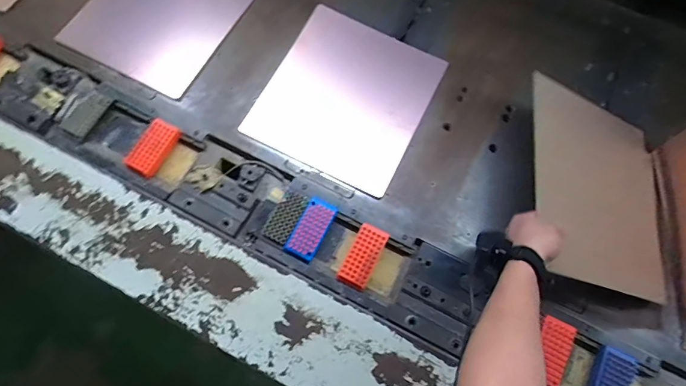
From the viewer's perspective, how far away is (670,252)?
2.525 feet

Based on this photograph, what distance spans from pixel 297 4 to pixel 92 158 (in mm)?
567

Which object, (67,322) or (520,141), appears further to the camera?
(67,322)

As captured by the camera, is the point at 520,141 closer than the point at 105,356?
Yes

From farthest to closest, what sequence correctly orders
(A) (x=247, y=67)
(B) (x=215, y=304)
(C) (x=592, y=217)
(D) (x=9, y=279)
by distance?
1. (D) (x=9, y=279)
2. (A) (x=247, y=67)
3. (C) (x=592, y=217)
4. (B) (x=215, y=304)

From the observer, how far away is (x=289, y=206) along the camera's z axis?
29.99 inches

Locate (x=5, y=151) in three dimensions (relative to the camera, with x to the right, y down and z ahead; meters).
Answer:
(-0.635, -0.077, 0.742)

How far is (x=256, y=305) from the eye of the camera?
2.173ft

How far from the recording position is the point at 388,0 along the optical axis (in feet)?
3.42

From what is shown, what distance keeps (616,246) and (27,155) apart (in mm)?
1163

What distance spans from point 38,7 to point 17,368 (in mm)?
1193

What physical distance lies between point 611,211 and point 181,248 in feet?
2.69

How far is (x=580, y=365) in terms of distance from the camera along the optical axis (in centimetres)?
71.4

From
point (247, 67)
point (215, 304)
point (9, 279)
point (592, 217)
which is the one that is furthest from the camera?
point (9, 279)

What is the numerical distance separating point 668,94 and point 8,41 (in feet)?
4.72

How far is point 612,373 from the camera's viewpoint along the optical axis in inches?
26.72

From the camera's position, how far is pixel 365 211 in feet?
2.53

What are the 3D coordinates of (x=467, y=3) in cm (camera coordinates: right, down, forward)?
(29.0, -44.0, 91.4)

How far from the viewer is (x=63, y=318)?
4.713 ft

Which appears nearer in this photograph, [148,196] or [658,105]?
[148,196]

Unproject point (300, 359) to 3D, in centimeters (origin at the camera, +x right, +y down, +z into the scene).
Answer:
(-6.9, 26.9, 63.7)

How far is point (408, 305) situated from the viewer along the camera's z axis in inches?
28.19

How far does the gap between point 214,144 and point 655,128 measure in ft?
3.22
